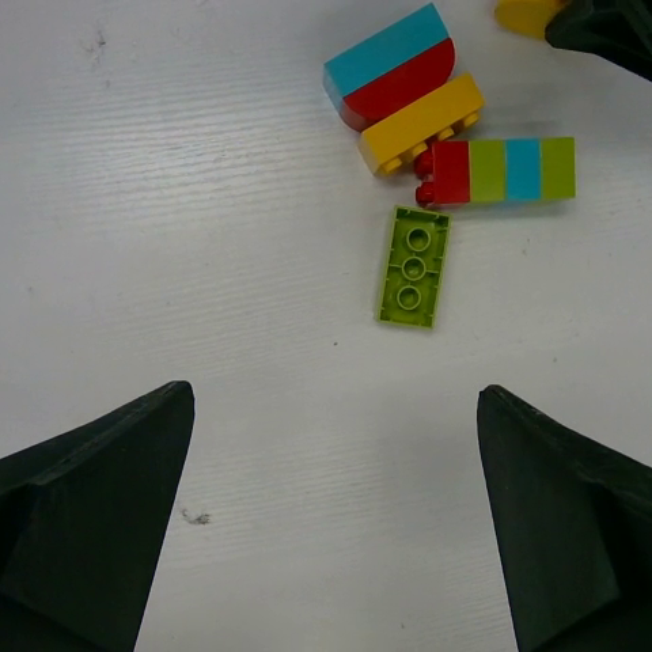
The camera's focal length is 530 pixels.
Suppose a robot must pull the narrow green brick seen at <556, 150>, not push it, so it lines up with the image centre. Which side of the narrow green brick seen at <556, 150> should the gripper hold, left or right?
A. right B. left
B

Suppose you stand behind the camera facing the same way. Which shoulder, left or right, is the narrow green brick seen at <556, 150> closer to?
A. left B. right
B

